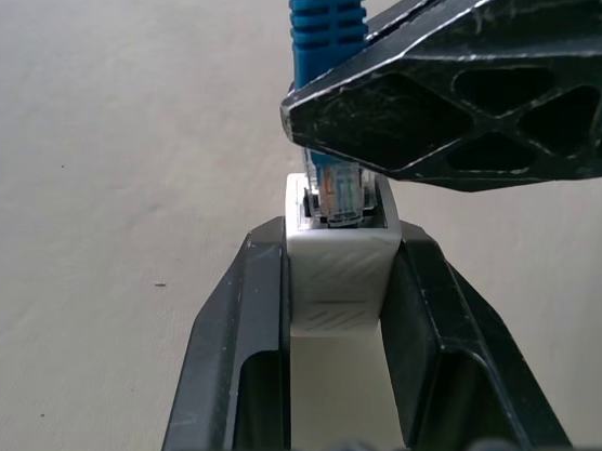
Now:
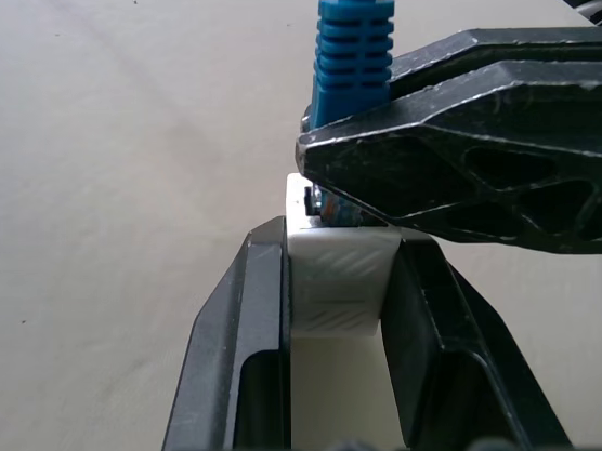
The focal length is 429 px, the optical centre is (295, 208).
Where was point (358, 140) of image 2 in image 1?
moved
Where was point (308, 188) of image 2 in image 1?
on the gripper
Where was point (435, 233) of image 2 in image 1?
on the gripper
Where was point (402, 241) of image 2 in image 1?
on the gripper
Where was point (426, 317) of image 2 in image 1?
on the gripper
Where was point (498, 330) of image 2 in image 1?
on the gripper
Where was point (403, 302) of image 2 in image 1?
on the gripper
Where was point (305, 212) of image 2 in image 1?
on the gripper
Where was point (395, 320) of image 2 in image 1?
on the gripper
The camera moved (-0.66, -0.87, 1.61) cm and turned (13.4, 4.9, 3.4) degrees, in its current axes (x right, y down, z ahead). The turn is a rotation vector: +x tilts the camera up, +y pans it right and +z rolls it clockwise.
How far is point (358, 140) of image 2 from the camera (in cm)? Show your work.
Same point in image 1: it moved, so can't triangulate
Depth: about 6.0 cm
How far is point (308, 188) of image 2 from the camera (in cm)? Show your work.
Same point in image 1: it moves with the camera, so can't triangulate
Depth: about 8.5 cm
